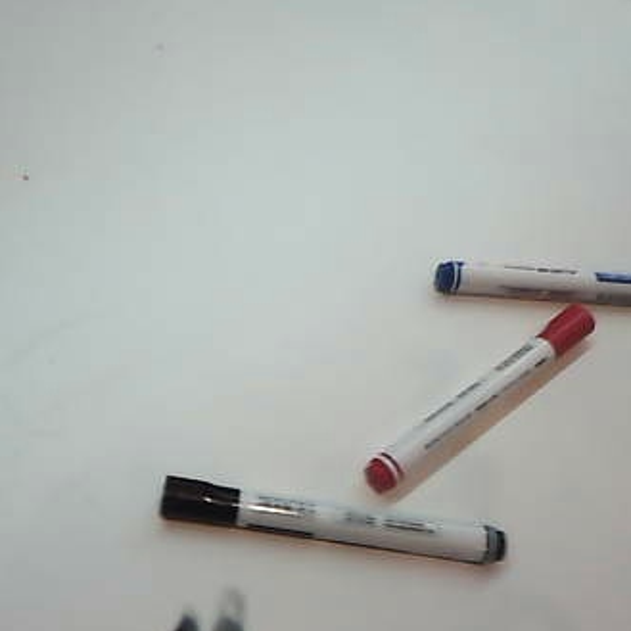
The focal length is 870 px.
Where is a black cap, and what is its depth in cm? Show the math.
Pixel: (190, 499)
Edges: (163, 496), (237, 506)
Apparent size = √((237 − 163)² + (506 − 496)²) = 75 px
Physical size ≈ 3.0 cm
Depth = focal length × physical size / apparent size = 870 × 3.0 / 75 = 34.8 cm
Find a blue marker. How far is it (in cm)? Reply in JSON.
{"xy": [528, 282], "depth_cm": 44.4}
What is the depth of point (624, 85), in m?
0.543
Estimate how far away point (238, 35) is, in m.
0.508
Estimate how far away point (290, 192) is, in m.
0.455
